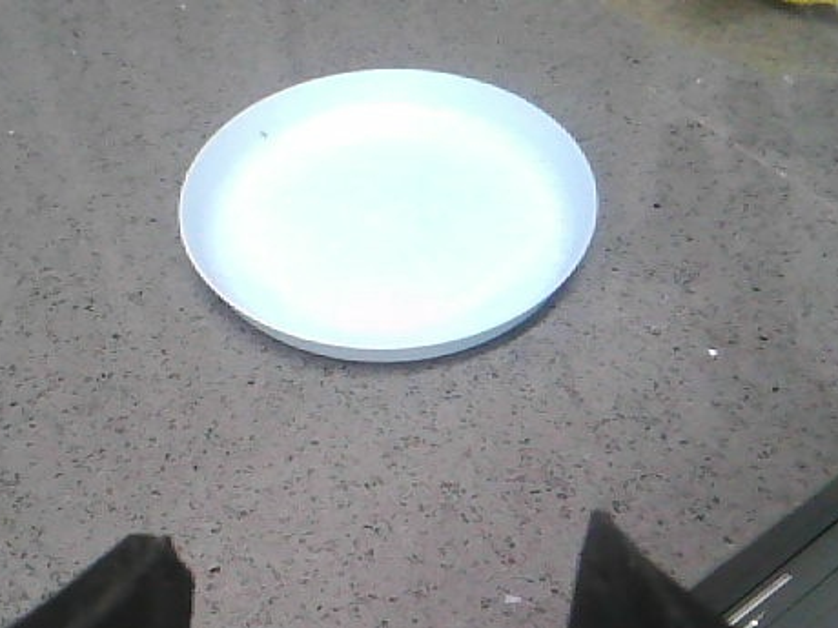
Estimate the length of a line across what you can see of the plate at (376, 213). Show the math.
True size: about 18.0 cm
Edges: (181, 215), (594, 215)
Size in pixels = 594 - 181 = 413 px
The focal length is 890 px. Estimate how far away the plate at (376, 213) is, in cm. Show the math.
Distance from the camera = focal length * true size / size in pixels = 890 * 18.0 / 413 = 38.8 cm
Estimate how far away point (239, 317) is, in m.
0.378
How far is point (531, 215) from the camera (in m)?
0.403
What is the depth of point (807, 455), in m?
0.327
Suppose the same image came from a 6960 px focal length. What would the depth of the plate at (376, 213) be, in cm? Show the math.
Distance from the camera = focal length * true size / size in pixels = 6960 * 18.0 / 413 = 303.3 cm
